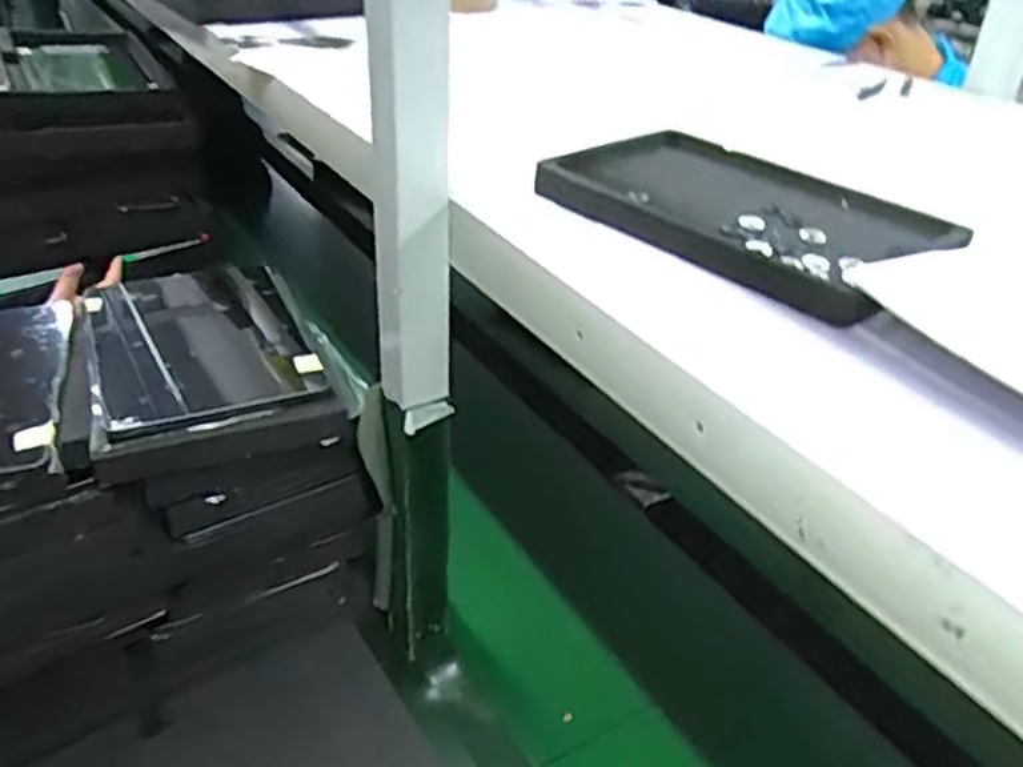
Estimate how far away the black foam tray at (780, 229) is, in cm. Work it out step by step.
Opposite edges: (535, 180), (970, 240)
Actual span ≈ 29.0 cm
Span in the image = sqrt((970 - 535)^2 + (240 - 180)^2) = 439 px
Focal length ≈ 850 px
Distance from the camera = focal length * actual span / span in the image = 850 * 29.0 / 439 = 56.2 cm
